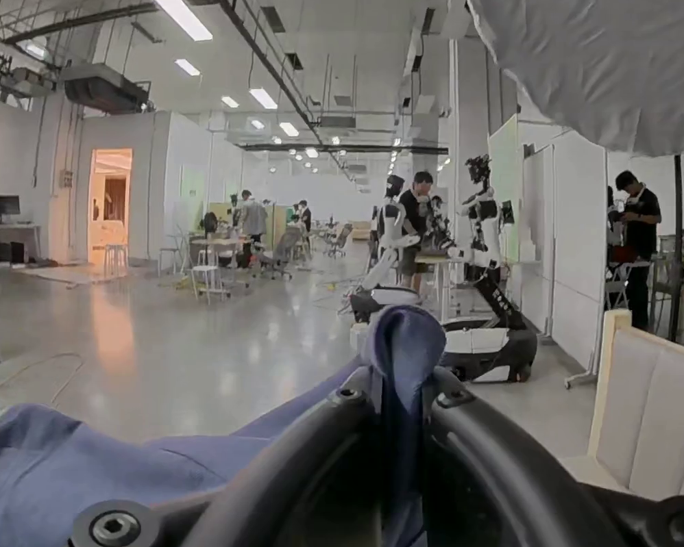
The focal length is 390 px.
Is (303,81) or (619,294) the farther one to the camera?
(303,81)

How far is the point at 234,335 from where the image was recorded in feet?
11.90

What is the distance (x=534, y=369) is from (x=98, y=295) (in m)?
5.07

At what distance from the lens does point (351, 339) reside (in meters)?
3.47

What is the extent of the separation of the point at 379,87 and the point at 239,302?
5157 millimetres

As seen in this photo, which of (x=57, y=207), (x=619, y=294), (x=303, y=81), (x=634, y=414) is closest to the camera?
(x=634, y=414)

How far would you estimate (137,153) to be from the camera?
21.151ft

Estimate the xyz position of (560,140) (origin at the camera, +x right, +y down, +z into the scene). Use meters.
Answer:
(1.751, -1.033, 2.643)

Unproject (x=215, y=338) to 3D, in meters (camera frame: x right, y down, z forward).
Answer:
(-1.178, 0.625, 3.527)

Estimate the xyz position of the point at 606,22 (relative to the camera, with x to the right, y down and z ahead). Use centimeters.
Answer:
(53.7, -50.6, 55.1)

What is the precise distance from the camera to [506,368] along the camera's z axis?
2.33 m

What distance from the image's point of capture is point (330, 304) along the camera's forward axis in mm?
4958

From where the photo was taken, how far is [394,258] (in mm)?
3916

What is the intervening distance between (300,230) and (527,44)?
5.96 metres

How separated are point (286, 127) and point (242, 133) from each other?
3.051ft

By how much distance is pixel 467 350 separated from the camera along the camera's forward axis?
2351 millimetres

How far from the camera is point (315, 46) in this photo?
7067mm

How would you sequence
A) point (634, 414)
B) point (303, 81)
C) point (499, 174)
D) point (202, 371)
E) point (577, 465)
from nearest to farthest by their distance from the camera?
1. point (634, 414)
2. point (577, 465)
3. point (202, 371)
4. point (499, 174)
5. point (303, 81)

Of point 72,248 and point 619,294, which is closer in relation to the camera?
point 619,294

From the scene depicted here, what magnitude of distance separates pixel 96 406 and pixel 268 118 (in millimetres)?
6375

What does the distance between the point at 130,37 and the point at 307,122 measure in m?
3.91

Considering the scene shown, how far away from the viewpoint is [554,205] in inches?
114.37

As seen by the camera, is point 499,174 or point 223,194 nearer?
point 499,174
